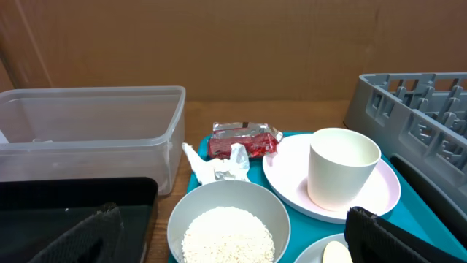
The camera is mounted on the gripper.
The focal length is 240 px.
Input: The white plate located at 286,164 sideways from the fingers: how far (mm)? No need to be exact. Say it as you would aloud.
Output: Eighty-two millimetres to the right
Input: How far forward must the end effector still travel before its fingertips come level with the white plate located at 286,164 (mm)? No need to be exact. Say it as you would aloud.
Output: Two hundred forty-four millimetres
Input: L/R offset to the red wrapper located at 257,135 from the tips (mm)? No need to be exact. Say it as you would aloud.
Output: Thirty-six millimetres to the right
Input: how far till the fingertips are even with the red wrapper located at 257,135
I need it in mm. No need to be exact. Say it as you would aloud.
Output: Two hundred fifty-eight millimetres
